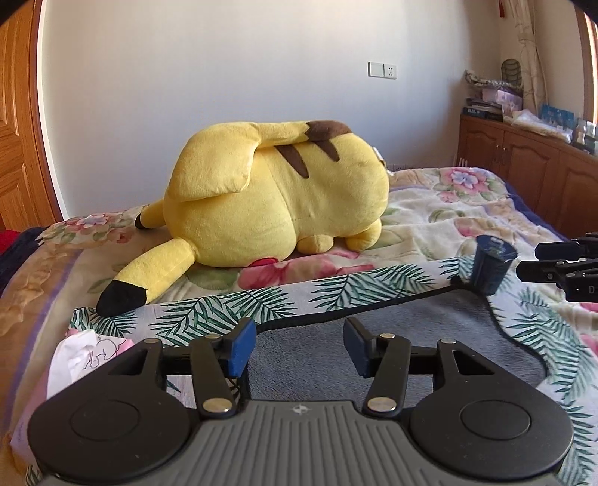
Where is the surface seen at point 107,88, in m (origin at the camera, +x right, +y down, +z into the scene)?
(-0.989, -0.866, 0.954)

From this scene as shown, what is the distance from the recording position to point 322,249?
0.462 metres

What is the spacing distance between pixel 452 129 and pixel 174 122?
162.5 cm

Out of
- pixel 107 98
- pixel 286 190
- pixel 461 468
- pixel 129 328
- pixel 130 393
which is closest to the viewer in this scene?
pixel 461 468

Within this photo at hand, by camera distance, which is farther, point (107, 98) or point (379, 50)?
point (379, 50)

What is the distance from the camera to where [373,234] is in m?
0.491

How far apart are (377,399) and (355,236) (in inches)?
17.41

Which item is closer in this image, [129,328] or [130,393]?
[130,393]

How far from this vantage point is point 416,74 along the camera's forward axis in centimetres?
123.7

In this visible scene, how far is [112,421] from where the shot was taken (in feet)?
0.149

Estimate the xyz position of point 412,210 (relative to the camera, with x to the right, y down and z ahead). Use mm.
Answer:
(265, -116, 623)

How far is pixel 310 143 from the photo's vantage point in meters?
0.427

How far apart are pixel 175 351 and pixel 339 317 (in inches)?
9.08

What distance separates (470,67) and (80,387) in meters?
2.060

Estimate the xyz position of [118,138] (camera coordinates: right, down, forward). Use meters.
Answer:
(-0.954, -0.627, 1.121)

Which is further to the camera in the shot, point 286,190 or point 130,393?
point 286,190

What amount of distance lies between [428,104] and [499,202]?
104.8 cm

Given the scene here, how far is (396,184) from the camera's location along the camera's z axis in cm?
72.0

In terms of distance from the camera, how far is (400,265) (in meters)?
0.393

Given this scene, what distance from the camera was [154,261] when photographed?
1.130 feet

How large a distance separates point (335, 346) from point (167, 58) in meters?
1.445

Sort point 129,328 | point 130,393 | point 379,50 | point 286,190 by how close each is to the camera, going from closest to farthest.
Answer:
point 130,393 → point 129,328 → point 286,190 → point 379,50

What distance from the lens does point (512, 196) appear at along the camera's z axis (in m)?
0.689
